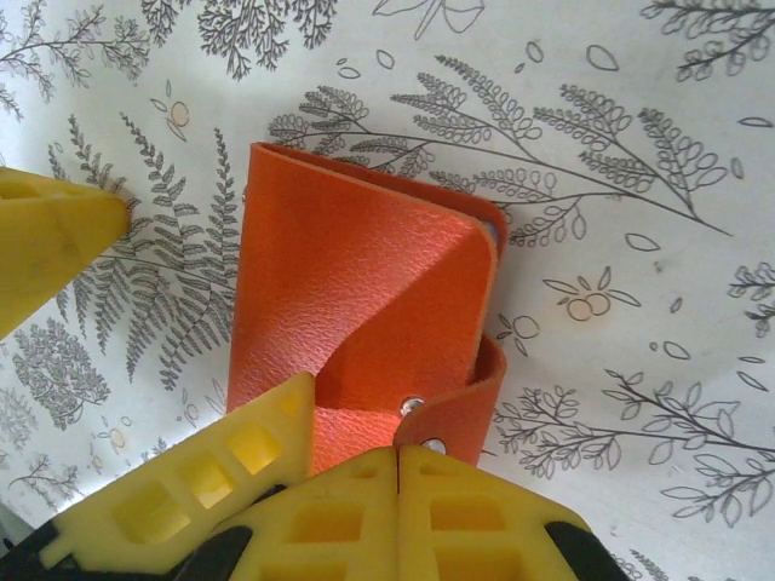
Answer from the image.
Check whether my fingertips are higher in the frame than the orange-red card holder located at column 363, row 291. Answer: no
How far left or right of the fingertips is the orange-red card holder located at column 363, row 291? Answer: 0.3 in left
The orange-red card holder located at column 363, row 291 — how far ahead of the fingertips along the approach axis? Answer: 1.2 in
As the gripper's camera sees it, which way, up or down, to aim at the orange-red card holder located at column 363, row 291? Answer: up
